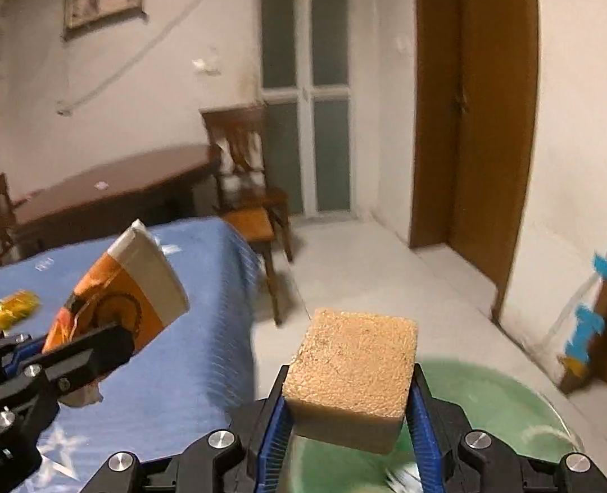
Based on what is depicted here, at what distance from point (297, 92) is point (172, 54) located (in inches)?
36.16

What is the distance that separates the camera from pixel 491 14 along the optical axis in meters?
1.30

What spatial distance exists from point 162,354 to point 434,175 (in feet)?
6.44

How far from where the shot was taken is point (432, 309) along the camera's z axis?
161.2 cm

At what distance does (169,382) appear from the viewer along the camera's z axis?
31.2cm

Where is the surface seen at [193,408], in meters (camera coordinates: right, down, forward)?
(-0.105, 0.144, 0.281)

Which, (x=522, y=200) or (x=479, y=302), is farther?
(x=479, y=302)

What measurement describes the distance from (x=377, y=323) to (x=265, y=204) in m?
1.89

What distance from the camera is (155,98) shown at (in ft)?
6.51

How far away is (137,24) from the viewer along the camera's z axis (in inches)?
68.16

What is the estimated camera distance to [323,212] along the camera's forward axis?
2.69 meters

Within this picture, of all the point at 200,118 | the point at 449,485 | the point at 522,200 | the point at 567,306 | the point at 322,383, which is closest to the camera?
the point at 449,485

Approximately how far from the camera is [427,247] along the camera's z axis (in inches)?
86.03

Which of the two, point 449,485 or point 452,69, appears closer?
point 449,485

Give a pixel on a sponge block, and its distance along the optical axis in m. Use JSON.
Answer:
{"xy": [354, 379], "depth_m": 0.098}

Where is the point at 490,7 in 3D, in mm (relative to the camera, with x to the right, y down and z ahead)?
(901, -1304, 1291)

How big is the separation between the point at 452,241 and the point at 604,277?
1347mm

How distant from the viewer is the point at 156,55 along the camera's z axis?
1.86 metres

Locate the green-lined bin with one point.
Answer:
(497, 396)
